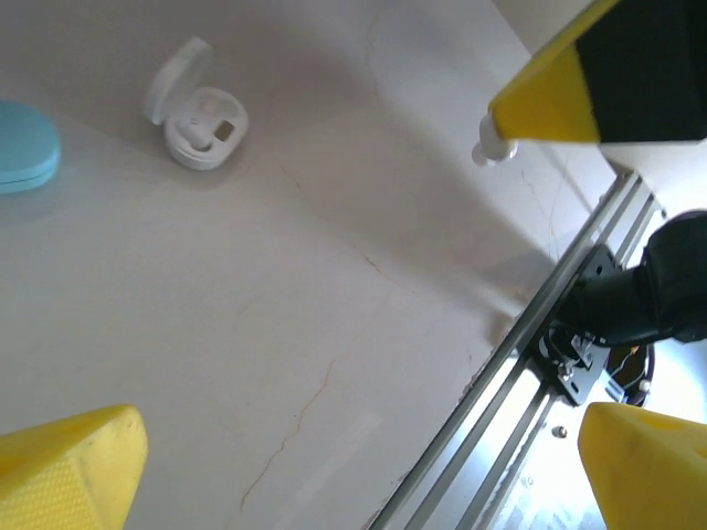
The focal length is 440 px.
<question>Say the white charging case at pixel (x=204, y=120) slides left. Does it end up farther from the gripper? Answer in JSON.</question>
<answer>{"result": true}</answer>
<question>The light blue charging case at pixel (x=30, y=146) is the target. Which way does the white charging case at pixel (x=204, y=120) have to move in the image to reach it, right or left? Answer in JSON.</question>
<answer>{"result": "left"}</answer>
